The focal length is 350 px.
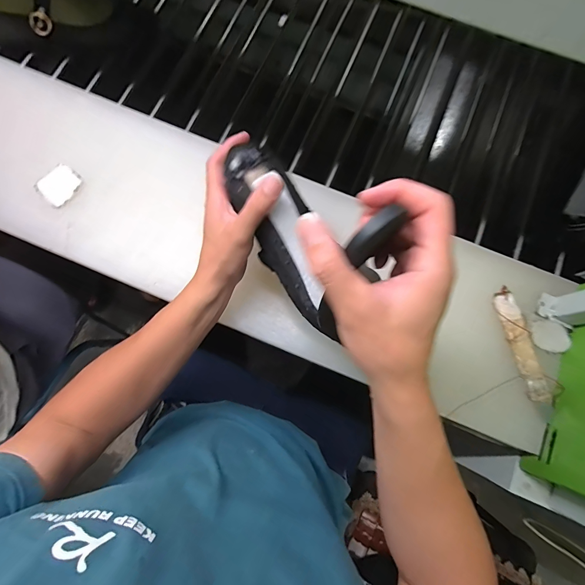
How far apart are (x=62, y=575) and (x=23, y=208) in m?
0.466

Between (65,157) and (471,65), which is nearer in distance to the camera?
(65,157)

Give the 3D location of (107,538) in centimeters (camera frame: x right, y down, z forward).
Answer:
(-12.6, 16.7, 23.5)

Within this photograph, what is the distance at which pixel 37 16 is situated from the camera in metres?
0.551

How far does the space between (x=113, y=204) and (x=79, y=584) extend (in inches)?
17.17

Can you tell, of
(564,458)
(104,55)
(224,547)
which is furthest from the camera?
(104,55)

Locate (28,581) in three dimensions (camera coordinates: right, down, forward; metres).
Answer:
(-0.151, 0.165, 0.198)

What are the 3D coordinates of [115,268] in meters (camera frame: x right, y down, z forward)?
(-0.242, -0.032, 0.471)

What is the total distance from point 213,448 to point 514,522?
4.096ft

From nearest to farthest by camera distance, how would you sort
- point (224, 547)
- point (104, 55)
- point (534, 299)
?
point (224, 547), point (534, 299), point (104, 55)

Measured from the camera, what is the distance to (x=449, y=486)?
276mm

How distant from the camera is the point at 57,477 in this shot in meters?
0.319

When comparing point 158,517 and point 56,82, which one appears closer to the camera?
point 158,517

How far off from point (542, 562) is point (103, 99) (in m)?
1.670

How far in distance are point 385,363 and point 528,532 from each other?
132.3 centimetres

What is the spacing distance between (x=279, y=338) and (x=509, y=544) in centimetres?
63.9

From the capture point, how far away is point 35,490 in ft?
0.920

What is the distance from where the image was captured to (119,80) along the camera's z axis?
604mm

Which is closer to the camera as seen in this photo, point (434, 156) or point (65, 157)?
point (65, 157)

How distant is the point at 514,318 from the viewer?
0.447 meters

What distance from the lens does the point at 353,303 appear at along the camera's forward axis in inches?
8.69

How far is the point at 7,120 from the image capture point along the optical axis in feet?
1.689

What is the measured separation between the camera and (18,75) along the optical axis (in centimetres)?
57.9
